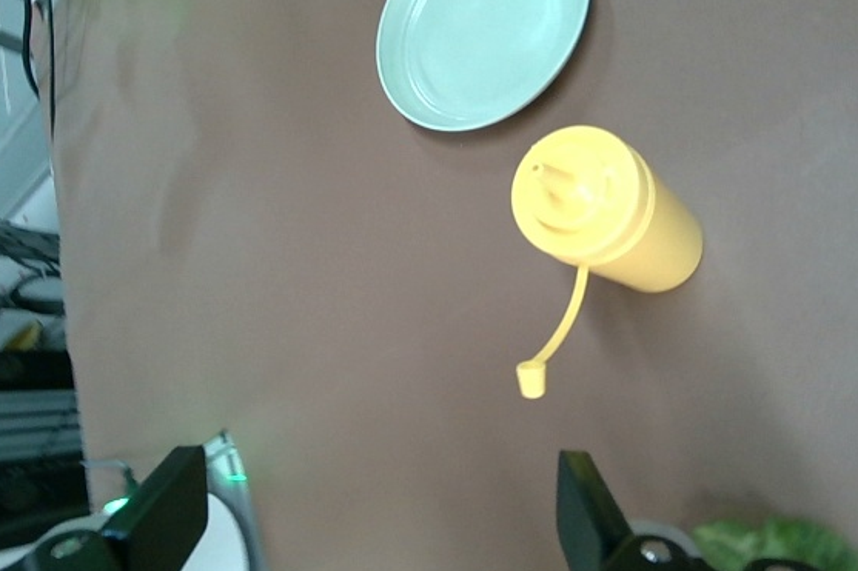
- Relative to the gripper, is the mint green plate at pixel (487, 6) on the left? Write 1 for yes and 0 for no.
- 0
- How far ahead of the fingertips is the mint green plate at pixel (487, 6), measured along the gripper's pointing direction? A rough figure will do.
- 37 cm from the fingertips.
